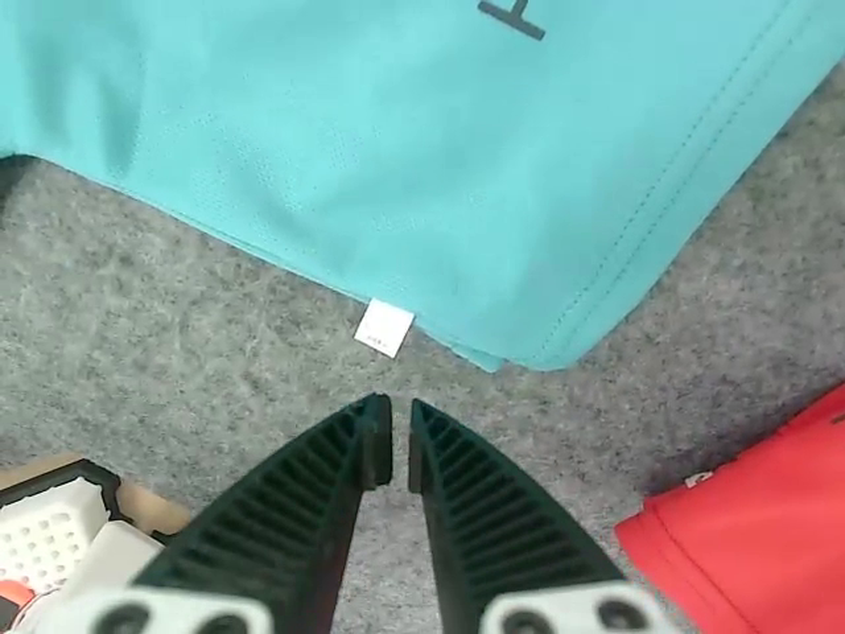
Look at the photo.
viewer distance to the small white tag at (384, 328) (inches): 8
